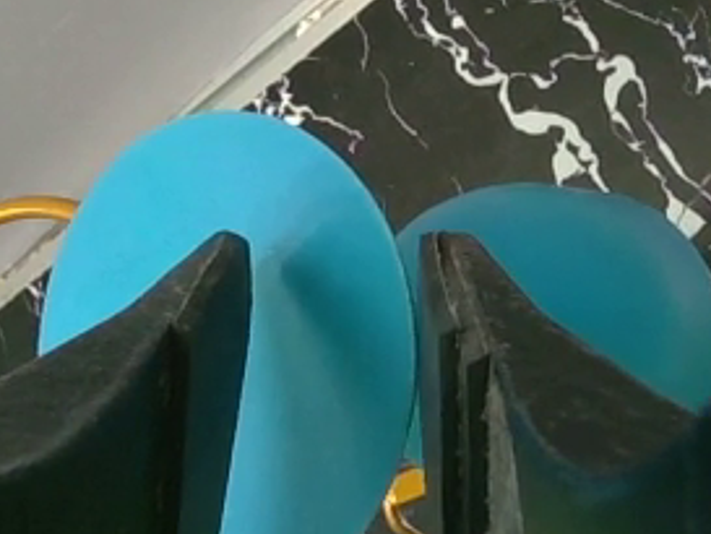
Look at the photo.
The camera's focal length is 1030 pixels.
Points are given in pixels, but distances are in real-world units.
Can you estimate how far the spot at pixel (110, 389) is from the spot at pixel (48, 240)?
About 23.1 inches apart.
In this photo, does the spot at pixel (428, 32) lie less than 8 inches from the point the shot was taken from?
No
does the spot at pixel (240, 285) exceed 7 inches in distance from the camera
No
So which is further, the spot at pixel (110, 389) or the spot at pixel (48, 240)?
It's the spot at pixel (48, 240).
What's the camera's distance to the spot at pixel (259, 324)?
It's 6.1 inches away.
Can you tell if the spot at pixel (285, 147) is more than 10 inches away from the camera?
No
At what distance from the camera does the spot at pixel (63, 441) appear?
Its depth is about 2.9 inches.
